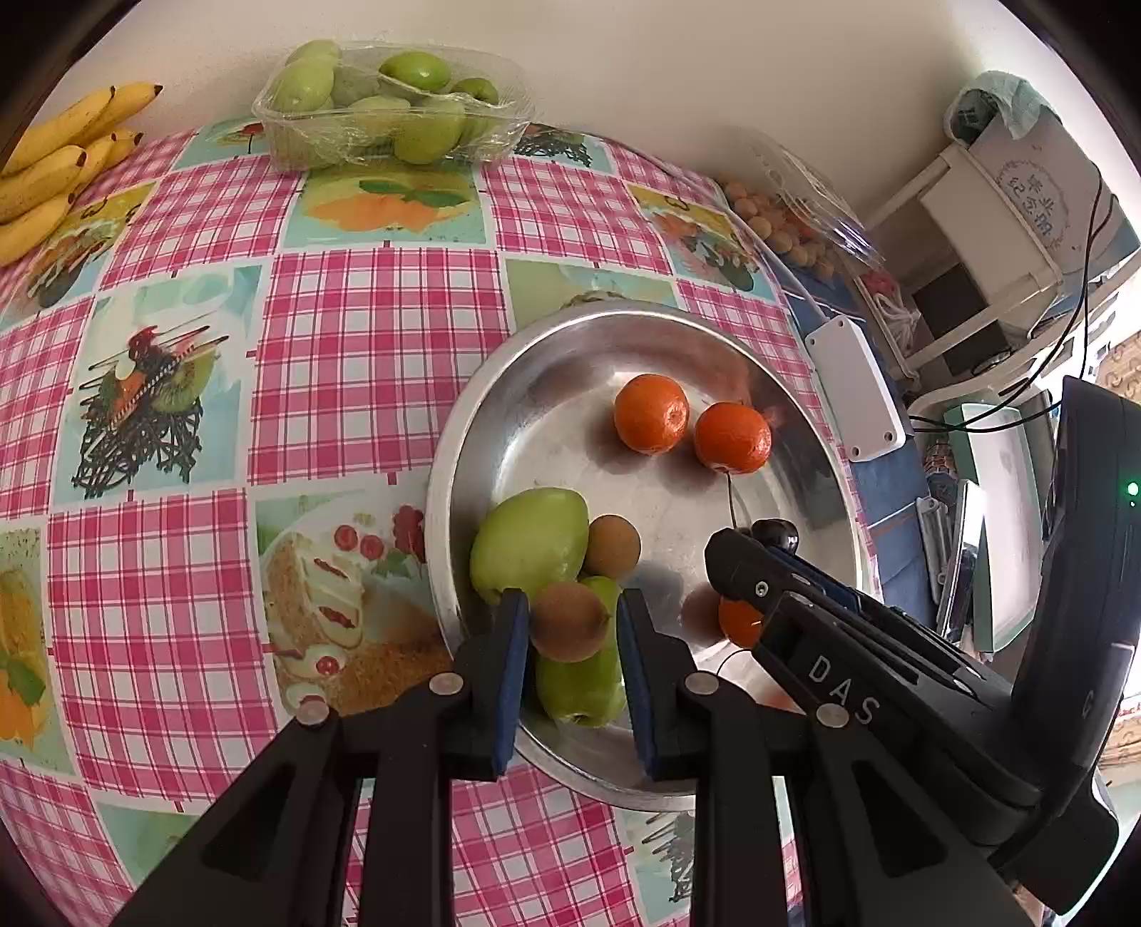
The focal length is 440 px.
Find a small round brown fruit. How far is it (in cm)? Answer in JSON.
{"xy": [568, 616], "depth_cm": 12.0}
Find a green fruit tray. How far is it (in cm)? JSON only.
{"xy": [469, 120], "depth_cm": 19.1}
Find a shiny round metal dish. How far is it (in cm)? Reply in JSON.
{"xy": [533, 420], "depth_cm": 19.2}
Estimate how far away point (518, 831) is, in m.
0.139
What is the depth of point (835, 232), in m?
0.298
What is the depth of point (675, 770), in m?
0.063
